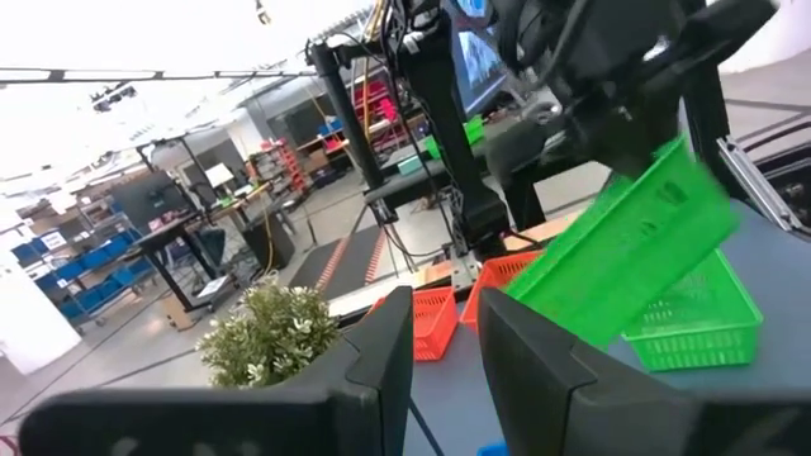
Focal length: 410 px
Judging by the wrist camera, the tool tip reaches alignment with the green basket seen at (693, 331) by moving down.
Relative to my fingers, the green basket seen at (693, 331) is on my right.
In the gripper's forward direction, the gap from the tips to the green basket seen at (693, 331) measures 226mm.
